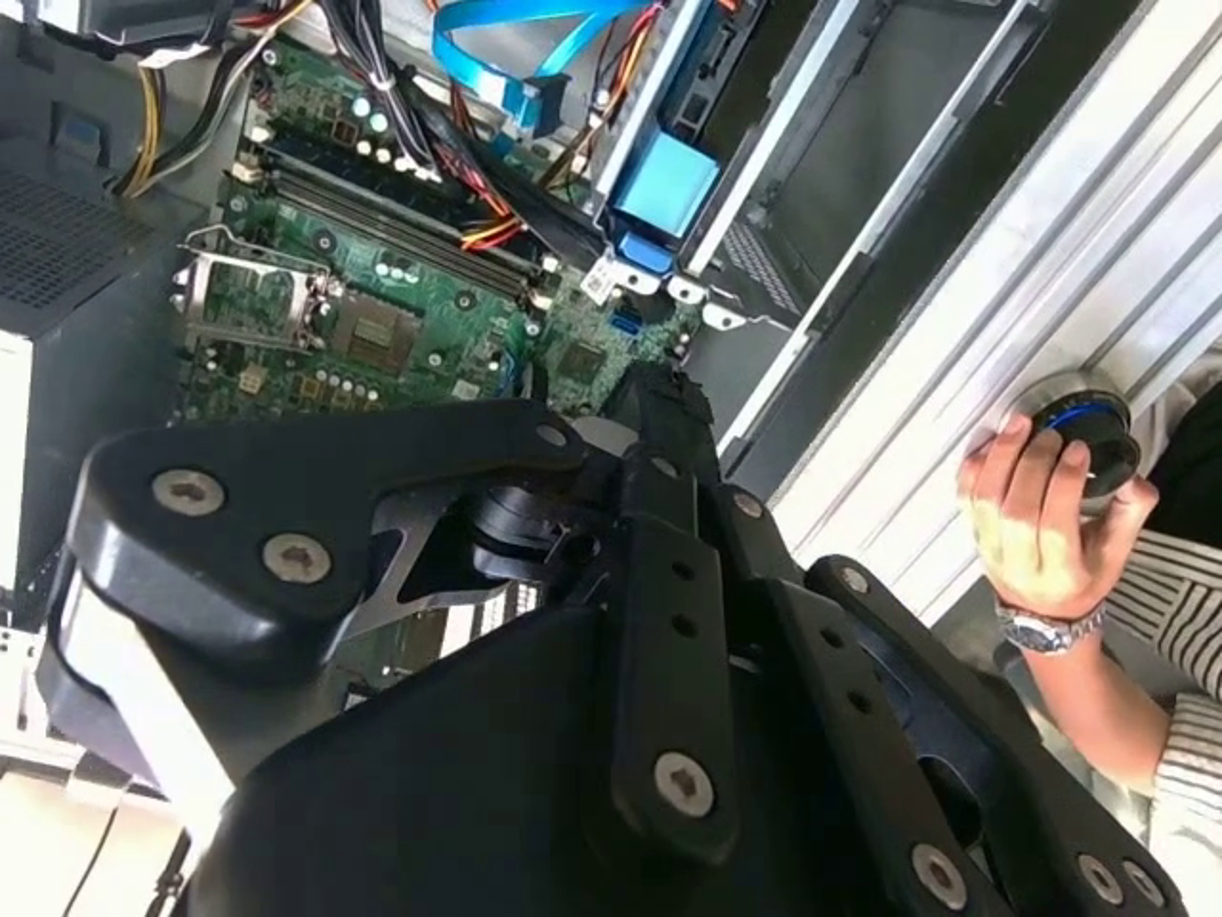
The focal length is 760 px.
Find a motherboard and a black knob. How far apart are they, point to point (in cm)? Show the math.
Motherboard: pixel (333, 295), depth: about 39.6 cm
Black knob: pixel (1093, 419), depth: about 43.6 cm
Difference in the image plane: about 43.0 cm
Depth difference = 43.6 - 39.6 = 4.0 cm
Distance = sqrt(difference in the image plane^2 + depth difference^2) = sqrt(43.0^2 + 4.0^2) = 43.2 cm
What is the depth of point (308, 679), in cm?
7.1
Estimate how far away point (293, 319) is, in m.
0.397
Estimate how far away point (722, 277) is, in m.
0.276
